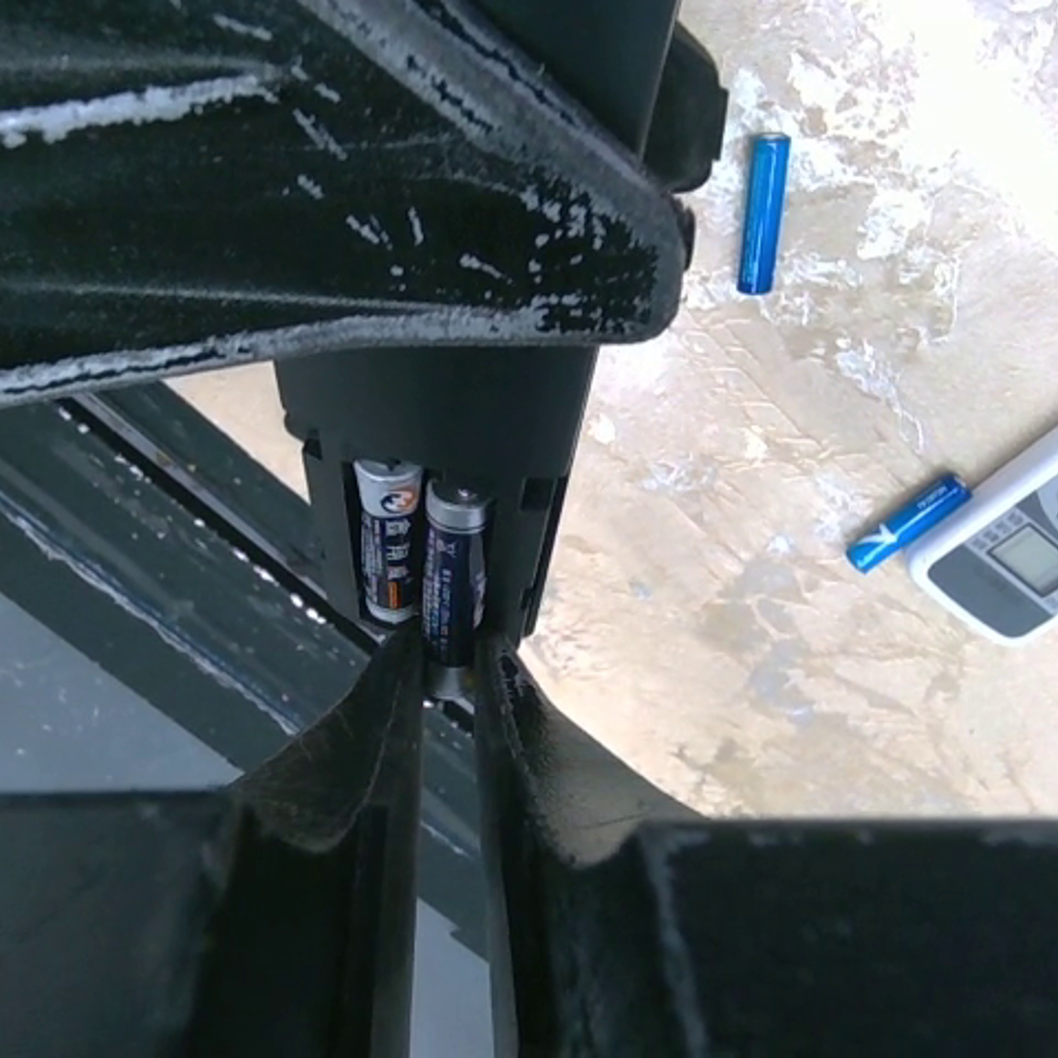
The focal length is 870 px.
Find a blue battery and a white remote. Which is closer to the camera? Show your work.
Blue battery: pixel (772, 148), depth ≈ 23.2 cm
White remote: pixel (1050, 534), depth ≈ 26.8 cm
Depths: 23.2 < 26.8
Closer to the camera: blue battery
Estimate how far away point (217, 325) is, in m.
0.079
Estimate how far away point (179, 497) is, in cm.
35.2
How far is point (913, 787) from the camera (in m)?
0.361
